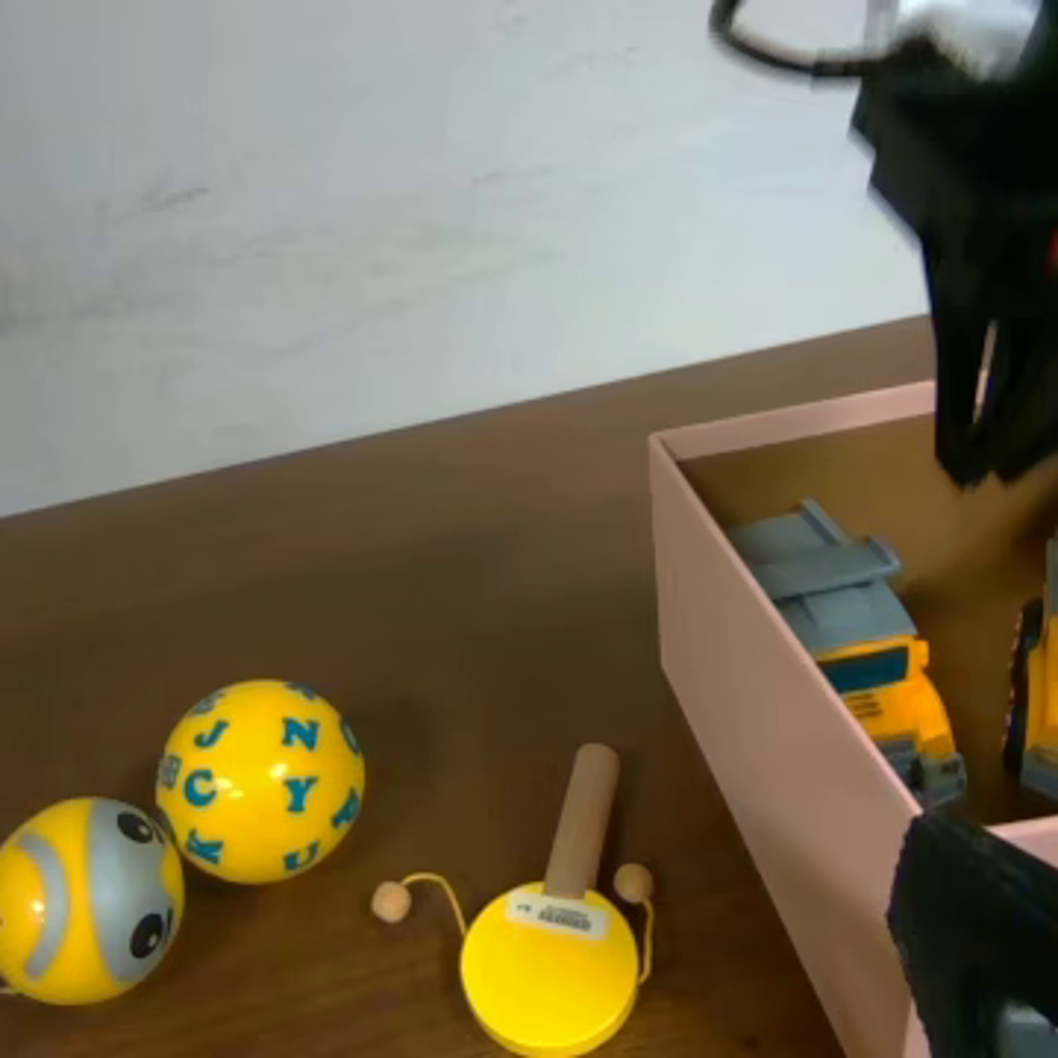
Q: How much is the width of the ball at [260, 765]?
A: around 2.4 in
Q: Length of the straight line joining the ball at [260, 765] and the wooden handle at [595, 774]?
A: around 4.3 in
